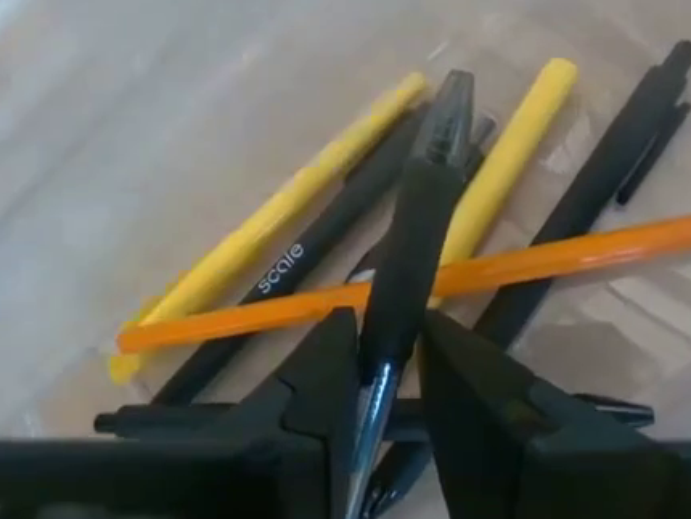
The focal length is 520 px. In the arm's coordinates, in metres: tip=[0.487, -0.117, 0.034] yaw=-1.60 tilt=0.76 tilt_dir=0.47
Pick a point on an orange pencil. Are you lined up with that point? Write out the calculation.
Orange pencil: at (587, 248)
Spot straight below the gripper: (396, 340)
Error right in the image ≈ 0.039 m
Error up in the image ≈ 0.022 m
Image right, in the arm's axes = (cos(yaw), sin(yaw)) = (cos(-1.60), sin(-1.60)) = (-0.029, -1.000)
Image up, in the arm's axes = (-sin(yaw), cos(yaw)) = (1.000, -0.029)
Move = error right × image right + error up × image up = 0.039 × (-0.029, -1.000) + 0.022 × (1.000, -0.029) = (0.021, -0.040) m
Goal = tip + move = (0.487, -0.117) + (0.021, -0.040) = (0.508, -0.157) m
Distance to move = √(0.021² + (-0.040)²) = 0.045 m
Lined up (within 0.02 m)? 0.045 ≥ 0.02, so no
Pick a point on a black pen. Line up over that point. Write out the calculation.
Black pen: at (397, 267)
Spot straight below the gripper: (396, 340)
Error right in the image ≈ 0.006 m
Error up in the image ≈ 0.012 m
Image right, in the arm's axes = (cos(yaw), sin(yaw)) = (cos(-1.60), sin(-1.60)) = (-0.029, -1.000)
Image up, in the arm's axes = (-sin(yaw), cos(yaw)) = (1.000, -0.029)
Move = error right × image right + error up × image up = 0.006 × (-0.029, -1.000) + 0.012 × (1.000, -0.029) = (0.012, -0.006) m
Goal = tip + move = (0.487, -0.117) + (0.012, -0.006) = (0.499, -0.123) m
Distance to move = √(0.012² + (-0.006)²) = 0.013 m
Lined up before the move (within 0.02 m)? 0.013 < 0.02, so yes
